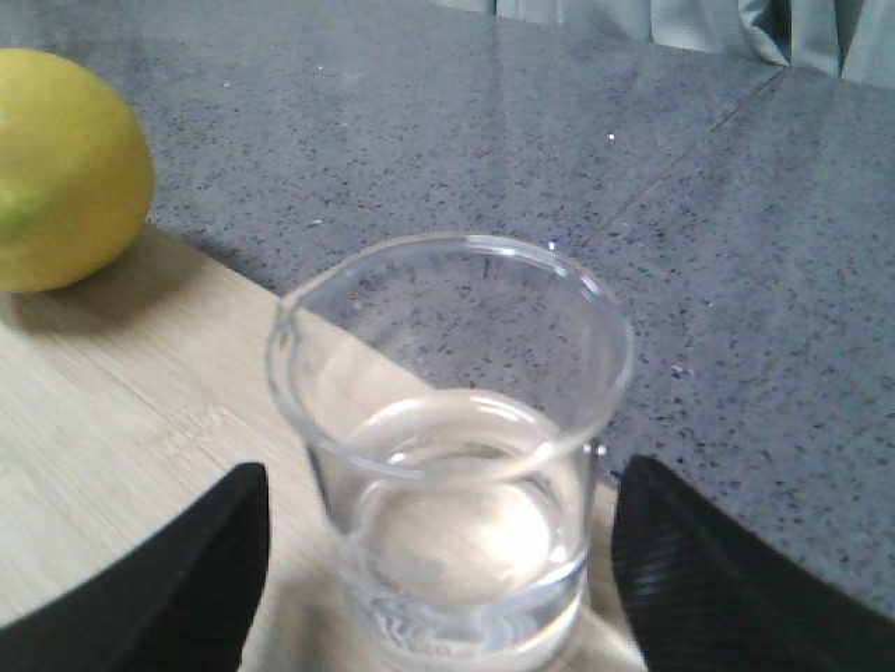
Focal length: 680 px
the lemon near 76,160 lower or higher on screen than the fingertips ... Higher.
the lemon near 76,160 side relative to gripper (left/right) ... Left.
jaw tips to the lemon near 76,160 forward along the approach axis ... 78 mm.
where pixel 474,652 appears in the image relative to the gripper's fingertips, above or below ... Below.
